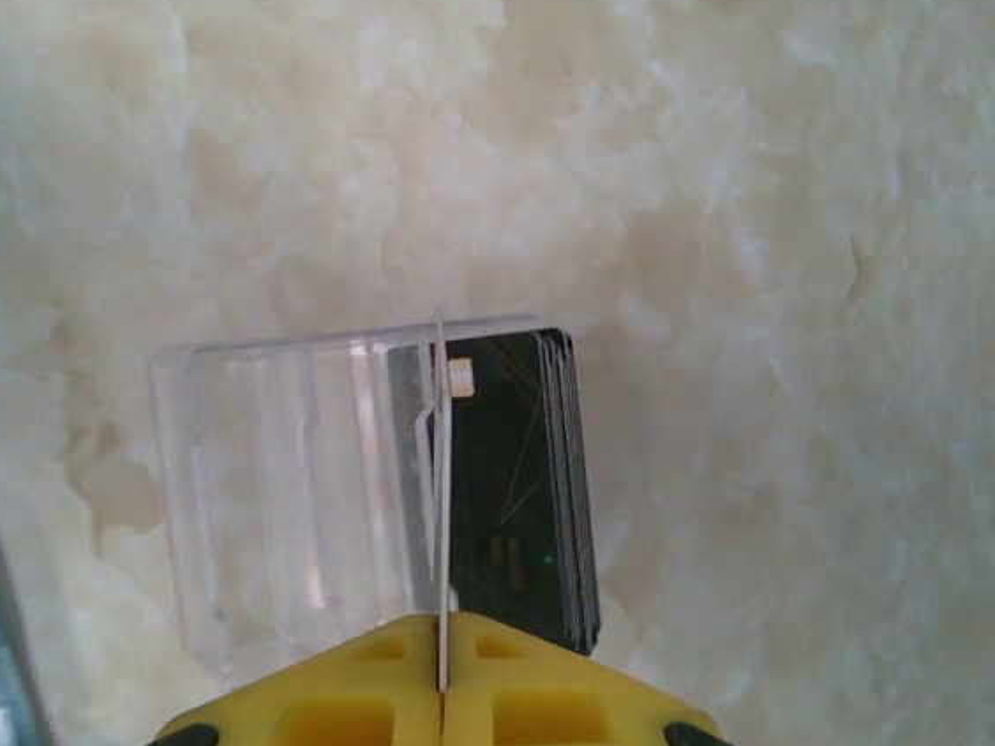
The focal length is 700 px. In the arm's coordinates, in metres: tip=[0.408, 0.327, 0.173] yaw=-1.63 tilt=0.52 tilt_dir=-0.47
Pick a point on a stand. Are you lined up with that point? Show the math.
Stand: pixel (290, 489)
Where the gripper would land: (331, 498)
Offset right in the picture: about -0.014 m
Offset up in the picture: about 0.003 m
Picture right, in the arm's axes = (cos(yaw), sin(yaw)) = (cos(-1.63), sin(-1.63)) = (-0.059, -0.998)
Picture up, in the arm's axes = (-sin(yaw), cos(yaw)) = (0.998, -0.059)
Move = offset right * picture right + offset up * picture up = -0.014 * (-0.059, -0.998) + 0.003 * (0.998, -0.059) = (0.004, 0.014) m
Goal = tip + move = (0.408, 0.327) + (0.004, 0.014) = (0.412, 0.341) m
Length of the move = sqrt(0.004^2 + 0.014^2) = 0.015 m
Lined up (within 0.02 m)? 0.015 < 0.02, so yes
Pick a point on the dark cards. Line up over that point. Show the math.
Dark cards: pixel (523, 489)
Where the gripper would land: (331, 498)
Offset right in the picture: about 0.048 m
Offset up in the picture: about 0.010 m
Picture right, in the arm's axes = (cos(yaw), sin(yaw)) = (cos(-1.63), sin(-1.63)) = (-0.059, -0.998)
Picture up, in the arm's axes = (-sin(yaw), cos(yaw)) = (0.998, -0.059)
Move = offset right * picture right + offset up * picture up = 0.048 * (-0.059, -0.998) + 0.010 * (0.998, -0.059) = (0.007, -0.048) m
Goal = tip + move = (0.408, 0.327) + (0.007, -0.048) = (0.415, 0.279) m
Length of the move = sqrt(0.007^2 + (-0.048)^2) = 0.049 m
Lined up before moving (within 0.02 m)? 0.049 >= 0.02, so no
